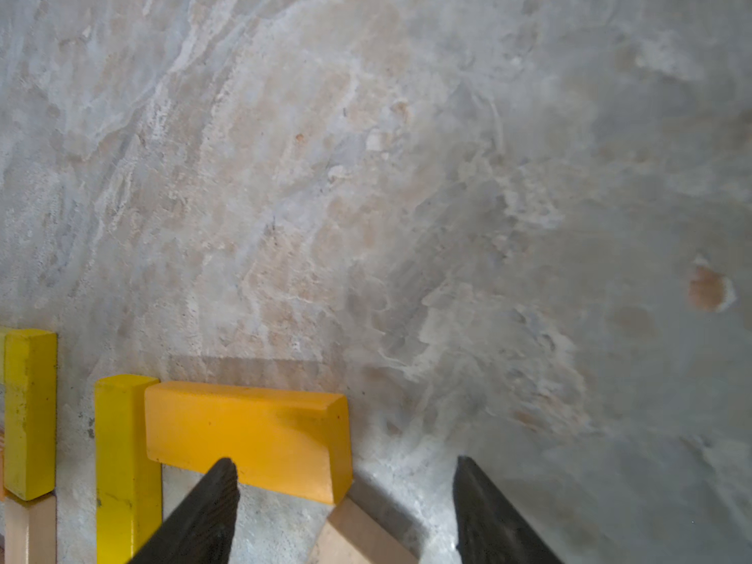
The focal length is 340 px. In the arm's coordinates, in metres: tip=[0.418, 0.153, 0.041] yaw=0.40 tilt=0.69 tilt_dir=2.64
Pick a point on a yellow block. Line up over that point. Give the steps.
Yellow block: at (281, 433)
Where the gripper would land: (377, 437)
Offset right in the image ≈ -0.027 m
Offset up in the image ≈ 0.003 m
Image right, in the arm's axes = (cos(yaw), sin(yaw)) = (cos(0.40), sin(0.40)) = (0.921, 0.389)
Image up, in the arm's axes = (-sin(yaw), cos(yaw)) = (-0.389, 0.921)
Move = offset right · image right + offset up · image up = -0.027 · (0.921, 0.389) + 0.003 · (-0.389, 0.921) = (-0.026, -0.008) m
New position = tip + move = (0.418, 0.153) + (-0.026, -0.008) = (0.392, 0.145) m
Length of the move = √((-0.026)² + (-0.008)²) = 0.027 m
Already lined up (within 0.02 m)? 0.027 ≥ 0.02, so no
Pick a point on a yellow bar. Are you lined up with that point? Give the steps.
Yellow bar: at (30, 344)
Where the gripper would land: (377, 437)
Offset right in the image ≈ -0.209 m
Offset up in the image ≈ 0.020 m
Image right, in the arm's axes = (cos(yaw), sin(yaw)) = (cos(0.40), sin(0.40)) = (0.921, 0.389)
Image up, in the arm's axes = (-sin(yaw), cos(yaw)) = (-0.389, 0.921)
Move = offset right · image right + offset up · image up = -0.209 · (0.921, 0.389) + 0.020 · (-0.389, 0.921) = (-0.200, -0.063) m
New position = tip + move = (0.418, 0.153) + (-0.200, -0.063) = (0.218, 0.090) m
Length of the move = √((-0.200)² + (-0.063)²) = 0.210 m
Lined up (within 0.02 m)? 0.210 ≥ 0.02, so no
